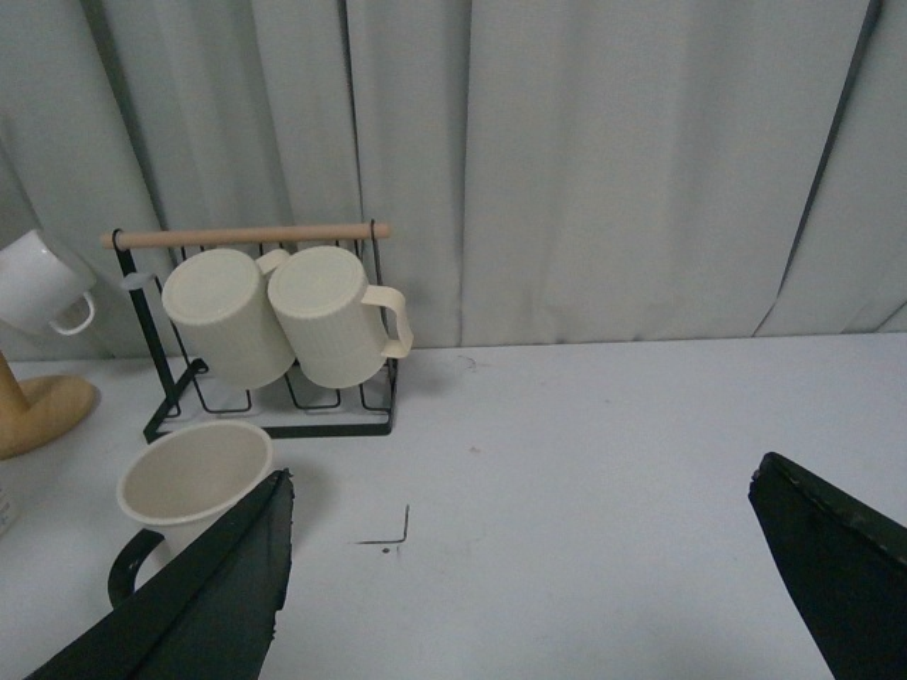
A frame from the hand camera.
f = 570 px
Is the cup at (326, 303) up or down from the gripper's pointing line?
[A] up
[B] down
[B] down
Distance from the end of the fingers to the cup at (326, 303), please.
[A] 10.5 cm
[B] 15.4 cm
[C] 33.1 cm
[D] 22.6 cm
[C] 33.1 cm
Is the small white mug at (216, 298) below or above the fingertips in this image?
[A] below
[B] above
[B] above
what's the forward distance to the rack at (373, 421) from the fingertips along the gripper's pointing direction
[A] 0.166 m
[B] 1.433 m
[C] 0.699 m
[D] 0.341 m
[D] 0.341 m
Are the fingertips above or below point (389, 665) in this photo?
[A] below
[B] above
[B] above
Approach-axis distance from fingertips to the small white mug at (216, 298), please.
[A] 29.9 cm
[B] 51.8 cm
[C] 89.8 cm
[A] 29.9 cm
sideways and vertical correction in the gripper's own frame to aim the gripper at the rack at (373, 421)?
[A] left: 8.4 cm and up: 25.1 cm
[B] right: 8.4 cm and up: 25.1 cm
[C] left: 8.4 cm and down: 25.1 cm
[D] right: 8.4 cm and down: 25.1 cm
[C] left: 8.4 cm and down: 25.1 cm
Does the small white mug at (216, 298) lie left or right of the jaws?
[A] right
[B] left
[B] left
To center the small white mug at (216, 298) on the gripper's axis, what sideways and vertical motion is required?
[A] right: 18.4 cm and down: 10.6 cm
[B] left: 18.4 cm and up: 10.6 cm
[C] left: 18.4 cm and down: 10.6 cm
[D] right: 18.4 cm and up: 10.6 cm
[C] left: 18.4 cm and down: 10.6 cm
